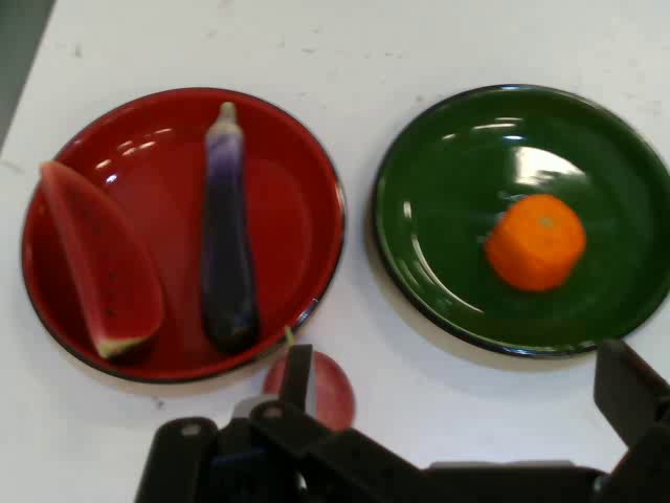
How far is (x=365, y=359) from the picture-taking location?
1.501 ft

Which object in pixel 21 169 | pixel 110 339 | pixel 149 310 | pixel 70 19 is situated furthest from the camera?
pixel 70 19

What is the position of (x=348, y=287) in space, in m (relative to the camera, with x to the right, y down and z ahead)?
(0.009, 0.028, 0.481)

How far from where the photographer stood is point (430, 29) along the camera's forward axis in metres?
0.57

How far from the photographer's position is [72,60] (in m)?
0.58

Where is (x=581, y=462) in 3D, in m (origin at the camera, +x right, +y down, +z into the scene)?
(0.162, 0.140, 0.421)

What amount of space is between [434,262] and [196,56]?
0.29m

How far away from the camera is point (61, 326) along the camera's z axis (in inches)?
17.74

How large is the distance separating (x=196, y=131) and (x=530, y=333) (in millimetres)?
313

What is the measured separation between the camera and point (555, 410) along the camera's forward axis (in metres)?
0.43

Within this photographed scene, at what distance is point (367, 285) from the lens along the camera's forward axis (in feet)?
1.57

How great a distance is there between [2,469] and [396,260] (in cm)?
31.2

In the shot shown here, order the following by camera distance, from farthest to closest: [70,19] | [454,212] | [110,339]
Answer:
[70,19] → [454,212] → [110,339]

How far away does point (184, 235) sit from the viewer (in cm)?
50.2

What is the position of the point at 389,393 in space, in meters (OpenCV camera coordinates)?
(0.038, 0.101, 0.447)

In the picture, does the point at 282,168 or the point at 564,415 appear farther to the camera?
the point at 282,168

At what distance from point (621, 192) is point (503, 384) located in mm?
176

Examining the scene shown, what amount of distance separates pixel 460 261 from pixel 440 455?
14.0 centimetres

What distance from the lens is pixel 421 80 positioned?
0.55m

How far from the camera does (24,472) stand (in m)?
0.44

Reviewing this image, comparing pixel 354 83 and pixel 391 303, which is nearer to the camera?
pixel 391 303

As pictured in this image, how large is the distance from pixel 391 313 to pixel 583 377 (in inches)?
5.50

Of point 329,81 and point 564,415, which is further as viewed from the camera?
point 329,81
